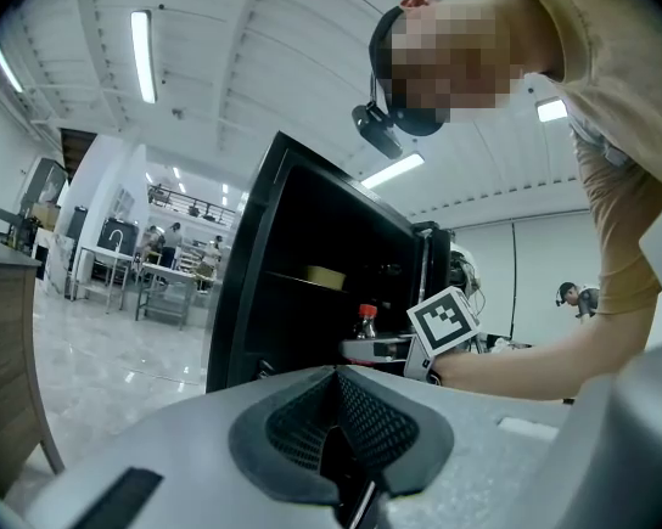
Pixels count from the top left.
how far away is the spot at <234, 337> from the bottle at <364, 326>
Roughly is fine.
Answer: The distance is about 19 centimetres.
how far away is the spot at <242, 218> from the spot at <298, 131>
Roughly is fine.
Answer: The distance is about 310 centimetres.
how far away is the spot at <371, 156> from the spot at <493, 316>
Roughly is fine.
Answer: The distance is about 343 centimetres.
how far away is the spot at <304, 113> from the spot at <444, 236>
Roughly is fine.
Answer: The distance is about 278 centimetres.
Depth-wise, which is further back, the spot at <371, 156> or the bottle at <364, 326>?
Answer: The spot at <371, 156> is further.
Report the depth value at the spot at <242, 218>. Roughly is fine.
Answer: That's 20 centimetres.
